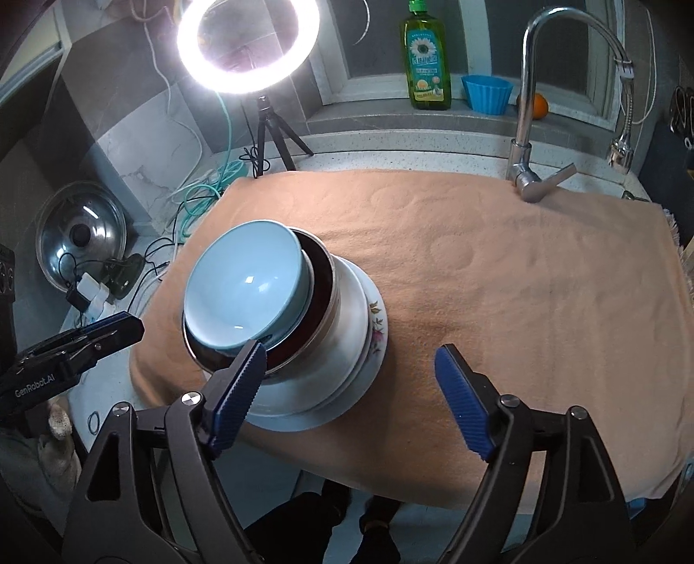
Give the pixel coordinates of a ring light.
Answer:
(247, 44)

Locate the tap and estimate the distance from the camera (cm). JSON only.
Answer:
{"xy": [526, 129], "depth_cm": 27.9}

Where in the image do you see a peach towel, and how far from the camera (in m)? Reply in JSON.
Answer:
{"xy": [498, 269], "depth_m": 0.275}

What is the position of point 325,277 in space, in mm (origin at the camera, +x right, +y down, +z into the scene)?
(-16, 2, 196)

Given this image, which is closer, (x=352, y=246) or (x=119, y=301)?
(x=352, y=246)

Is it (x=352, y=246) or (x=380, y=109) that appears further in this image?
(x=380, y=109)

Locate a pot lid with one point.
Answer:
[80,234]

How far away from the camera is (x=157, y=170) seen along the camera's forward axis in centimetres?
52.8

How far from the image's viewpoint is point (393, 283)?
298mm

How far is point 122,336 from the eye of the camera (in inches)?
5.04

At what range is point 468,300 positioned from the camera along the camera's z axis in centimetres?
26.4

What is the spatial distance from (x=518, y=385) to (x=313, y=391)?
18.8 cm

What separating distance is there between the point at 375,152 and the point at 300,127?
19.3 centimetres

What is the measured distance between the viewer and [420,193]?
14.80 inches

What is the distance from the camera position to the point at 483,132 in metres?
0.434

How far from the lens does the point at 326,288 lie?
0.627 feet

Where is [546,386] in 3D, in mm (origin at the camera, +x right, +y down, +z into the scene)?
(192, 108, 190)

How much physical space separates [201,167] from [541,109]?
87.5 cm

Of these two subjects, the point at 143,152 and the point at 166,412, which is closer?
the point at 166,412

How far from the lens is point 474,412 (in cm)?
7.2

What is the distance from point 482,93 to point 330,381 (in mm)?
539
